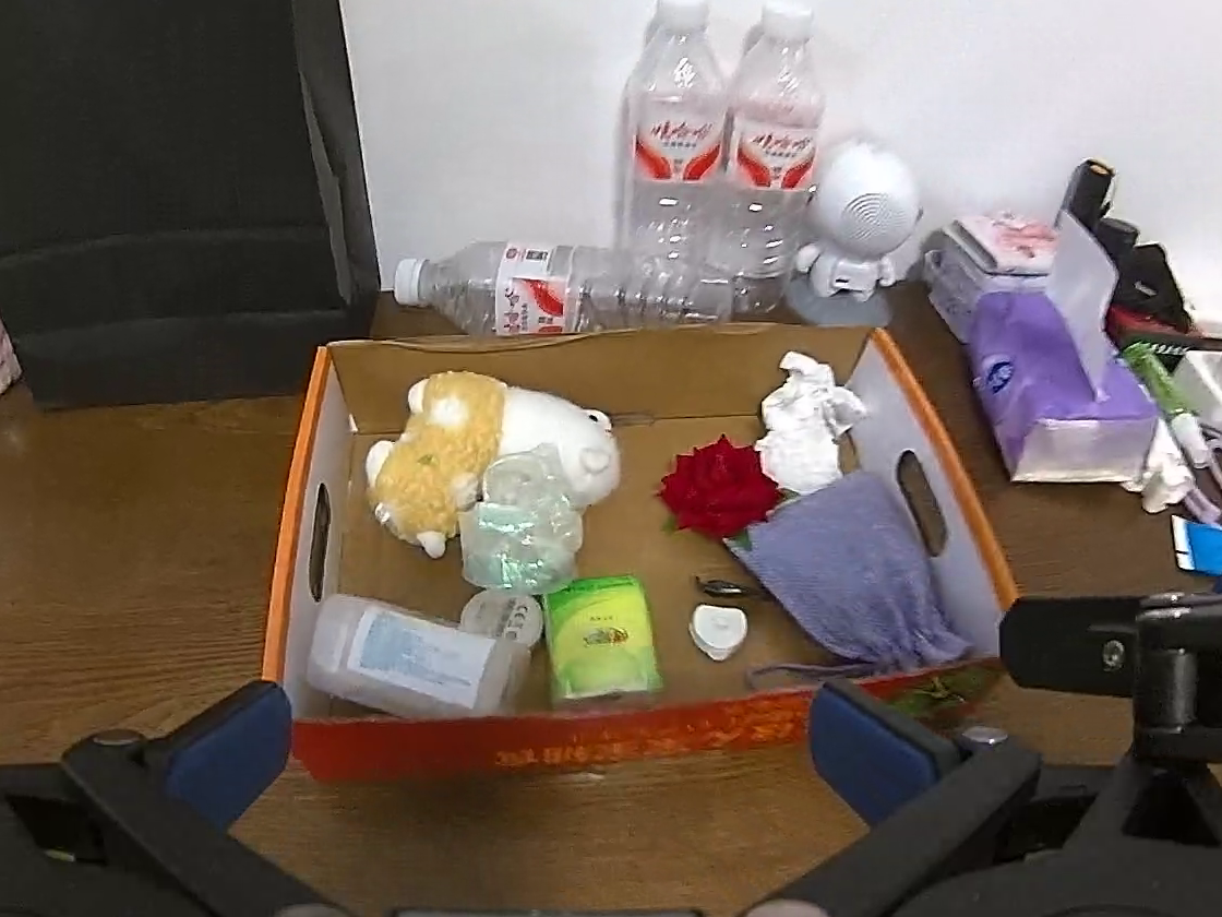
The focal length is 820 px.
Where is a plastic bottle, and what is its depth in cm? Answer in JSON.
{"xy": [492, 289], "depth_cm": 51.4}
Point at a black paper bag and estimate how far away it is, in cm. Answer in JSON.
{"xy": [141, 97], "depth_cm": 36.9}
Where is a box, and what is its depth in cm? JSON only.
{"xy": [680, 389], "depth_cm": 48.9}
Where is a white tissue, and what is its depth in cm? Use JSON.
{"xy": [807, 413], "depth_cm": 46.5}
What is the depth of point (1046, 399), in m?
0.436
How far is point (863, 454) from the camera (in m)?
0.478
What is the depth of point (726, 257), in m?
0.546
